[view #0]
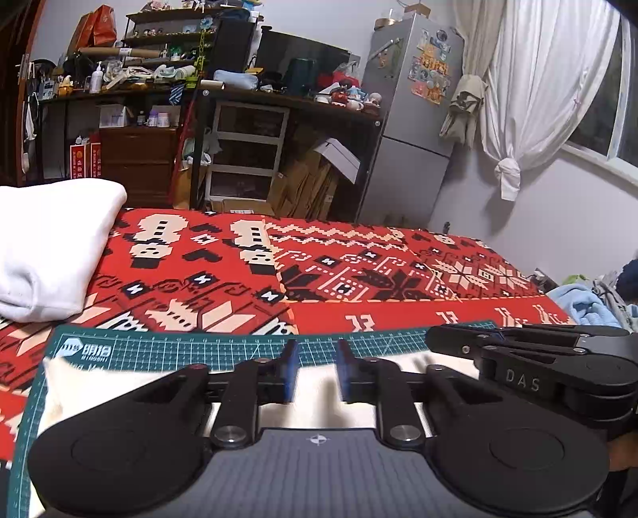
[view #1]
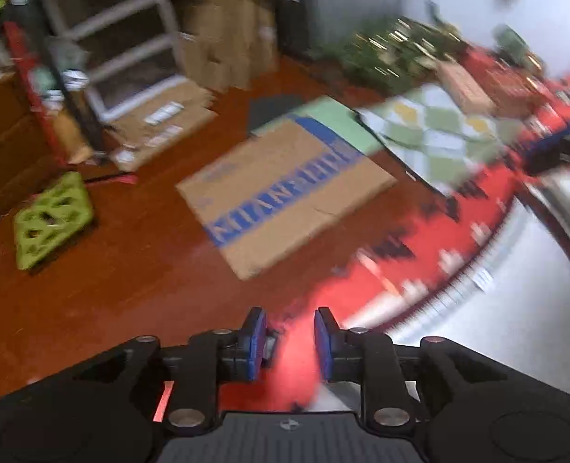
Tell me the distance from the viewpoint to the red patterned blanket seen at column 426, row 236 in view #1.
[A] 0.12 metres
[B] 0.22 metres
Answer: B
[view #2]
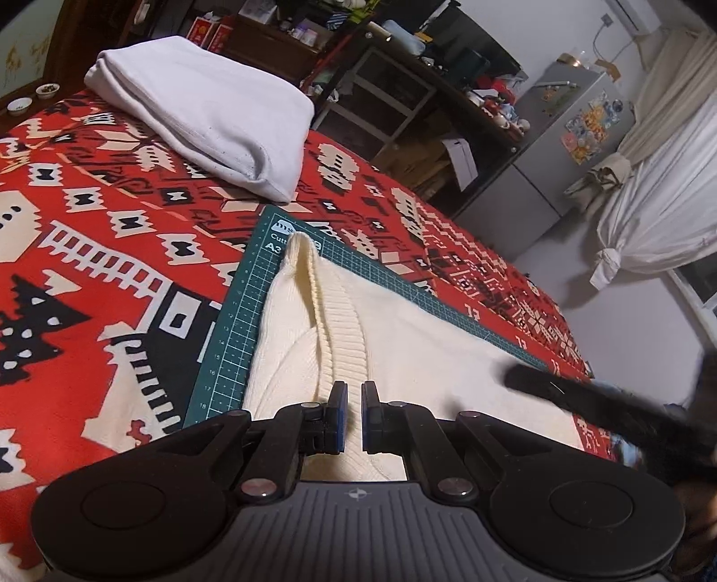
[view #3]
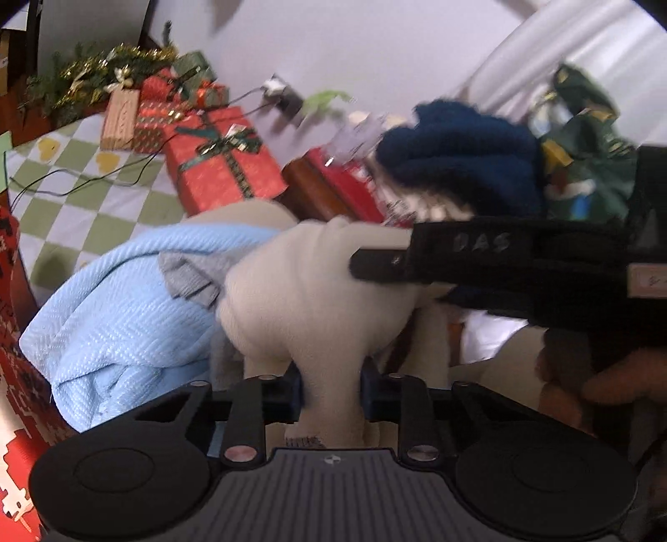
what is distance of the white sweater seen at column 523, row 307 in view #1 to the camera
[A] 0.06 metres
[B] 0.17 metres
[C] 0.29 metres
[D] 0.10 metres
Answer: B
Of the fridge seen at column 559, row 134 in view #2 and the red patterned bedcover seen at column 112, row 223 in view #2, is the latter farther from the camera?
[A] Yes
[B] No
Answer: B
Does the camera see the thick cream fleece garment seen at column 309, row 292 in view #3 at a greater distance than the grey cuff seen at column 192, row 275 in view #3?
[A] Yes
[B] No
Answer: B
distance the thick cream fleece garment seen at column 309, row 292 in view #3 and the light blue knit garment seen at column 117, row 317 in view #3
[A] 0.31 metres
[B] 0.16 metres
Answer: B
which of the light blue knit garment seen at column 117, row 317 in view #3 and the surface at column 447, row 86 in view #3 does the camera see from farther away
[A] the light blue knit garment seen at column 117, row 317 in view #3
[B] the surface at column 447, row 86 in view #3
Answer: B
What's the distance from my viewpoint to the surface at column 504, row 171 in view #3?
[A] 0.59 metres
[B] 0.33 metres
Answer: B
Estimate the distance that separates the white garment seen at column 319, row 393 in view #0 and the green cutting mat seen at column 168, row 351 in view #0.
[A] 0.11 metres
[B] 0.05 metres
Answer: A
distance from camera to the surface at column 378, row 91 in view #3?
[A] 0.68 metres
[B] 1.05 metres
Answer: A
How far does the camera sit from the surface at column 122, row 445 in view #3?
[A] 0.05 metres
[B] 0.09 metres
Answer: A
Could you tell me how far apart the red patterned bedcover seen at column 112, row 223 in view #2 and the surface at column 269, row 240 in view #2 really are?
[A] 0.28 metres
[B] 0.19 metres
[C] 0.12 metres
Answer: C
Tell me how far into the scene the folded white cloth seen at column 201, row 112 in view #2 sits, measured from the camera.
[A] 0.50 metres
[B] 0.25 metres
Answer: B
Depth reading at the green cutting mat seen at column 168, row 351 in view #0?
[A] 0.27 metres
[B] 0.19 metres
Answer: B
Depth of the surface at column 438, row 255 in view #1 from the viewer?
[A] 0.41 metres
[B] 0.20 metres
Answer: B
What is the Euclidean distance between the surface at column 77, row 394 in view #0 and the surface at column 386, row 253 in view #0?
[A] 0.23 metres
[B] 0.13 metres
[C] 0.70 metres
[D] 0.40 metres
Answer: D
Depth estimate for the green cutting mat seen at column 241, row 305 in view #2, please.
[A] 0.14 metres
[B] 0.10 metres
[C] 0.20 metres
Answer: C
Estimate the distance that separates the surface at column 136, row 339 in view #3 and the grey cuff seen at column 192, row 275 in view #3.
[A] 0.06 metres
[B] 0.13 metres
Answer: A
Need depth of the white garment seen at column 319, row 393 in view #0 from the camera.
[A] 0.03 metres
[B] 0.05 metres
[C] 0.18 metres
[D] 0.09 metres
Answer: C
